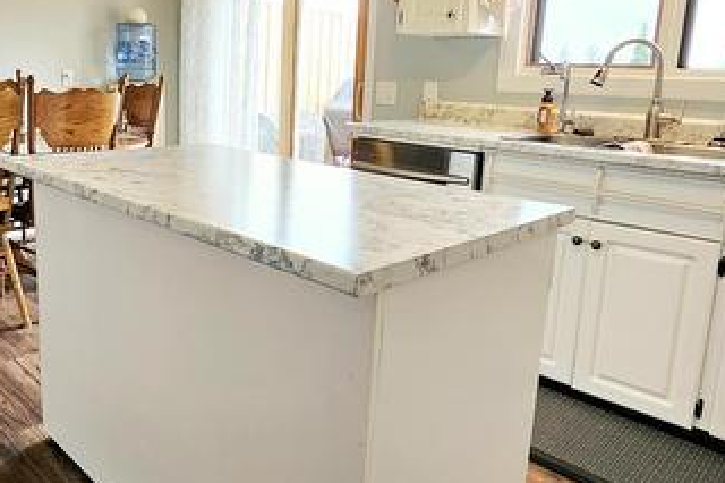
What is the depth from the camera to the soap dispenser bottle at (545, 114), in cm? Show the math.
Opposite edges: (547, 87), (547, 136)
Actual size across the line of sight ≈ 20.9 cm
Size in pixels = 136 − 87 = 49 px
Focal length ≈ 610 px
Depth = focal length × actual size ÷ size in pixels = 610 × 20.9 ÷ 49 = 260.2 cm
